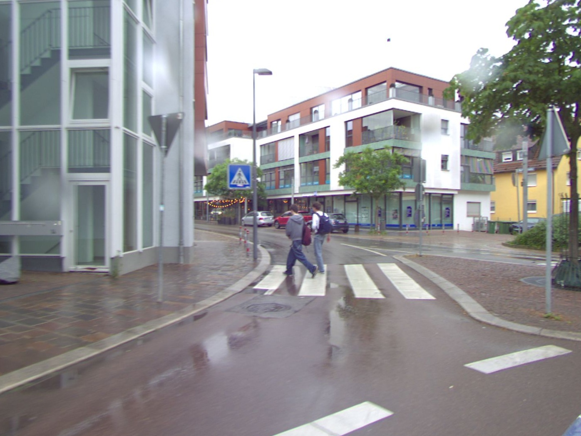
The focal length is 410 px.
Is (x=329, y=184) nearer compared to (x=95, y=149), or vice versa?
(x=95, y=149)

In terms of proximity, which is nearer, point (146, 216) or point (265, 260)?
point (146, 216)

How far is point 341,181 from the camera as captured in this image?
2999 cm

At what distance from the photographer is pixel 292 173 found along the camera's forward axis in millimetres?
46952

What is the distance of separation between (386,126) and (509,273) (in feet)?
82.1

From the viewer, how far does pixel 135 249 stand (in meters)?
10.4

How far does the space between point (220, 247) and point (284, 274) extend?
6907 mm

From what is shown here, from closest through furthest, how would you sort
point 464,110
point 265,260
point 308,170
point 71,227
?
point 71,227 → point 464,110 → point 265,260 → point 308,170

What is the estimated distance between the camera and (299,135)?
139 ft

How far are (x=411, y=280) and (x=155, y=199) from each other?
24.3 feet

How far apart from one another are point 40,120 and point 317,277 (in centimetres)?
837

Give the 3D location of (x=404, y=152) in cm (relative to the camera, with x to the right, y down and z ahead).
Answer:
(887, -491, 3295)

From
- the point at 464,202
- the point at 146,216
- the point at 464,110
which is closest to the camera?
the point at 464,110

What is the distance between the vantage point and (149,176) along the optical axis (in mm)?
12031

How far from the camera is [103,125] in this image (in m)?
9.36

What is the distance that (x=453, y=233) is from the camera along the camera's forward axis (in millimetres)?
31426

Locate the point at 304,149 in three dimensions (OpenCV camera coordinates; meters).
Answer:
(1.29, -6.66, 41.83)

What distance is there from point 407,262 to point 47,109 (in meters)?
10.8

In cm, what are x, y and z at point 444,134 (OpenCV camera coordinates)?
(1280, -671, 3554)

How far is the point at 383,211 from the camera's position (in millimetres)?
30072

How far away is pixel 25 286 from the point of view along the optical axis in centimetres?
752

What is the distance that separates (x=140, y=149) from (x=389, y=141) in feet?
82.1

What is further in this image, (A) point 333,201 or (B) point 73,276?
(A) point 333,201
